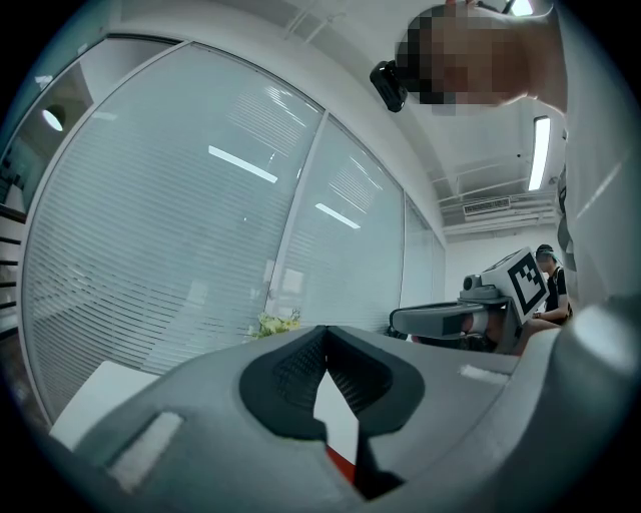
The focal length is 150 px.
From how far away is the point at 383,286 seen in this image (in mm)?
1019

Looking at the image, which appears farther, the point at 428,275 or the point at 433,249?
the point at 433,249

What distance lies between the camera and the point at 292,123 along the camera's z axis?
0.65 m

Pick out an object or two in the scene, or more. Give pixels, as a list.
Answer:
- red book (341,462)

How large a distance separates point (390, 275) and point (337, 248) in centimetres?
57.8

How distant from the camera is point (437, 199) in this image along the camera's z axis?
241.0cm

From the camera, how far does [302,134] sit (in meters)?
0.68

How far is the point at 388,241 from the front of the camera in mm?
1101

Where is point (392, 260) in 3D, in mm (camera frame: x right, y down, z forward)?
(550, 48, 1121)

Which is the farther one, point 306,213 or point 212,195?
point 306,213

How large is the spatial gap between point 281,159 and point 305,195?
0.651 feet

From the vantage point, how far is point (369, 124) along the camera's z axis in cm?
116.4

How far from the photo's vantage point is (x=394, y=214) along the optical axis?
3.956 feet

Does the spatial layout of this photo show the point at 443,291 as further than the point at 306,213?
Yes

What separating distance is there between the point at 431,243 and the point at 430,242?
4.9 centimetres

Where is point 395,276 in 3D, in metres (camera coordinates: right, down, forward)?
(0.588, 0.179, 1.138)

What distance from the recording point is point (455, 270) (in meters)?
2.42

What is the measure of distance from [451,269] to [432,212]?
133.3 centimetres
